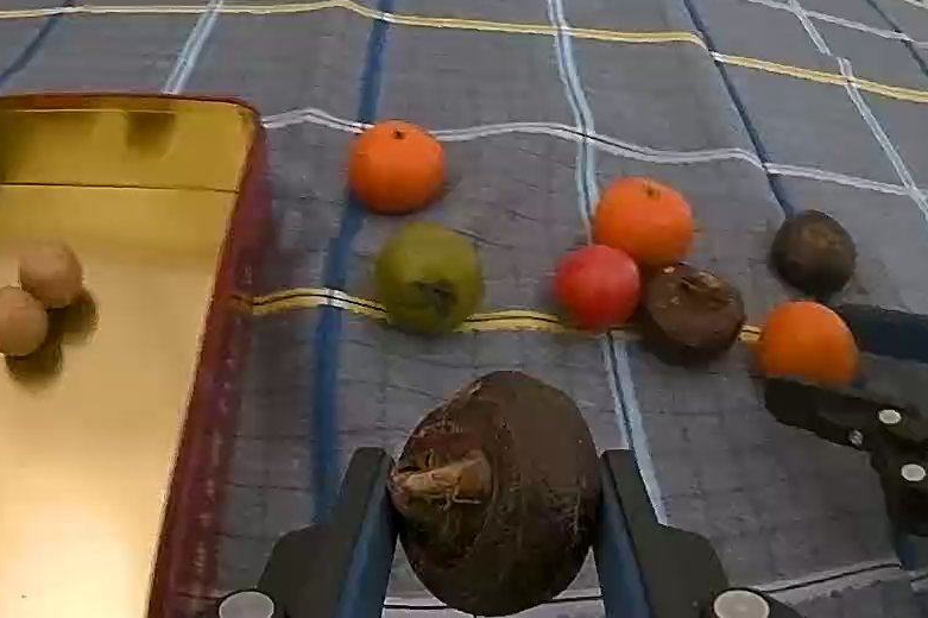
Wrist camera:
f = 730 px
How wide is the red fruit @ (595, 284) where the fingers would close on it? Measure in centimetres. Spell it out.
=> Three centimetres.
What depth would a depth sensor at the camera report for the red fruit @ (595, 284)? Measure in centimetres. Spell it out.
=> Twenty-five centimetres.
